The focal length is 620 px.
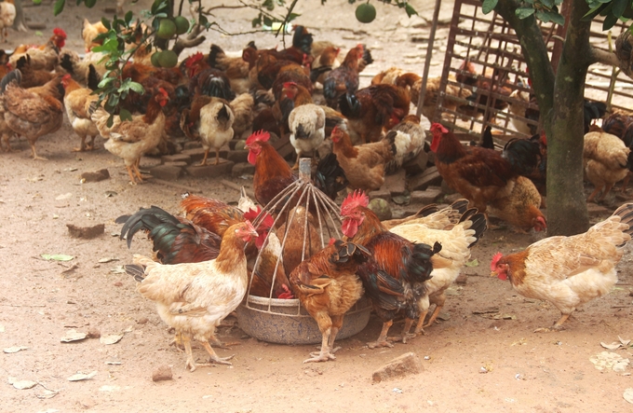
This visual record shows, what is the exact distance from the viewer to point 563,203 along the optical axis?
20.0 ft

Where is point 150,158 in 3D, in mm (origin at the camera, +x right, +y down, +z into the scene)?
(-2492, -712, 9352)

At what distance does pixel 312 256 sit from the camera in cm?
484

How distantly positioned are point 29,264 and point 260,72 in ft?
18.4

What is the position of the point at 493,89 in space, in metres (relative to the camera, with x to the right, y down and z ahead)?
(2.61, -1.71, 9.18)

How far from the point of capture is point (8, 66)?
1044 centimetres

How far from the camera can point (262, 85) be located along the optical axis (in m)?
10.7

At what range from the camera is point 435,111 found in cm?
937

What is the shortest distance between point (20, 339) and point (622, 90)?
11.5 metres

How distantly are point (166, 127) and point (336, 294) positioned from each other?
6.05m

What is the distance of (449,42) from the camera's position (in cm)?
865

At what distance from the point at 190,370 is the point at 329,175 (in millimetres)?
2837

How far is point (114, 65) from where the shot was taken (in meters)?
6.57

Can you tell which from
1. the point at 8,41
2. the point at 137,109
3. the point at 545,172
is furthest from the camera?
the point at 8,41

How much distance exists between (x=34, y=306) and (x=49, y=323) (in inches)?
13.9

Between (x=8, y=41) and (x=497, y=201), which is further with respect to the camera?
(x=8, y=41)

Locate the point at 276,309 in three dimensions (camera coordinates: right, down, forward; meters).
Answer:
(-0.31, 0.78, 4.77)

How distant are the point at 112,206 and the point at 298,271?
376 cm

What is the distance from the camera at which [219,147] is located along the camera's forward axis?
8.77m

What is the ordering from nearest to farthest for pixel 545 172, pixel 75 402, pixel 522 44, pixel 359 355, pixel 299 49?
pixel 75 402 < pixel 359 355 < pixel 522 44 < pixel 545 172 < pixel 299 49

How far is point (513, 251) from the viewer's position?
666 centimetres

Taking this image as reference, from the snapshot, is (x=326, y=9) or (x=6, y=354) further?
(x=326, y=9)

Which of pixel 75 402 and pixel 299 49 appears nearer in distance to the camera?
pixel 75 402
